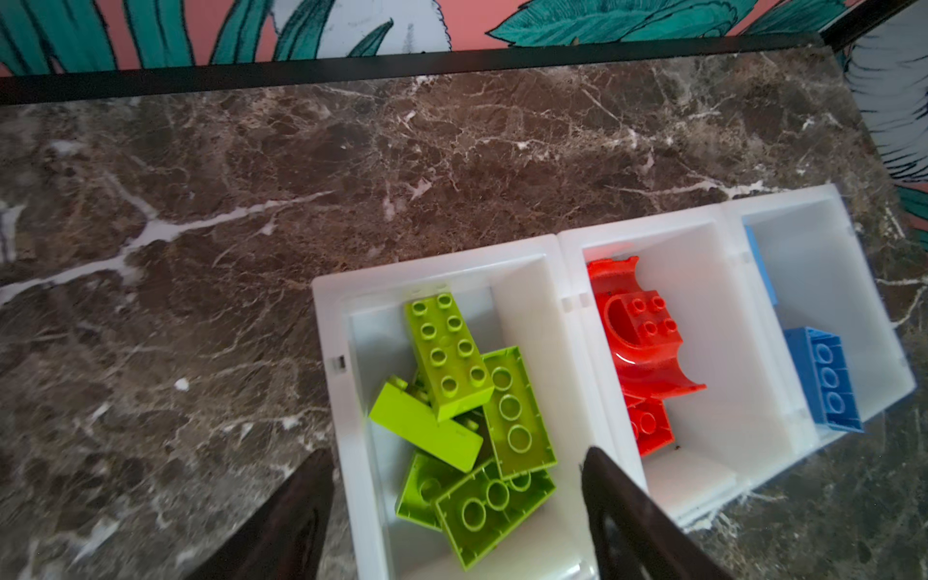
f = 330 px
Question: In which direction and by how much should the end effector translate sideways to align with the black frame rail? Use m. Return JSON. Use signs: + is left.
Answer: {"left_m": 0.040}

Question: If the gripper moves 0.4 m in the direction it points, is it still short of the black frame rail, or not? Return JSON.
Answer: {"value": false}

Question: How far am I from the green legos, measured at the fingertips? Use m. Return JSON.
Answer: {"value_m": 0.082}

